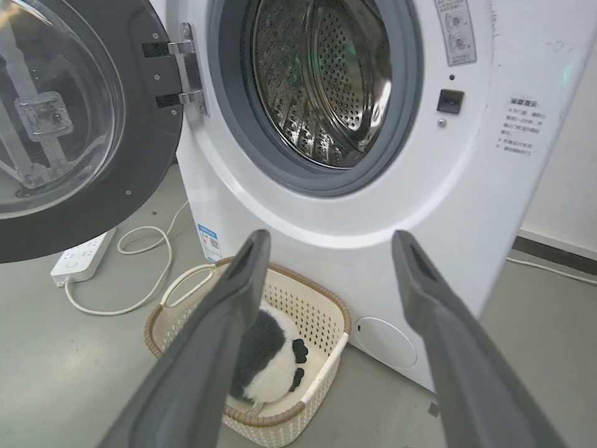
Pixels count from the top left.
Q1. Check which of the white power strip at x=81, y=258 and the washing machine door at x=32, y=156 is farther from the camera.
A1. The white power strip.

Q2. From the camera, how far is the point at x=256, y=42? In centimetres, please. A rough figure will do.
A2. 50 centimetres.

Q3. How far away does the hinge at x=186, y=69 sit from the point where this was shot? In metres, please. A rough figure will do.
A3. 0.50 metres.

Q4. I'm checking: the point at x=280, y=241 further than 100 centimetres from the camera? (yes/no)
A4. No.

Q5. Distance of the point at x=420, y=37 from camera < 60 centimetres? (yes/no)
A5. Yes.

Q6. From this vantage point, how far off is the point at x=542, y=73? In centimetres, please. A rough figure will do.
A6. 22 centimetres.

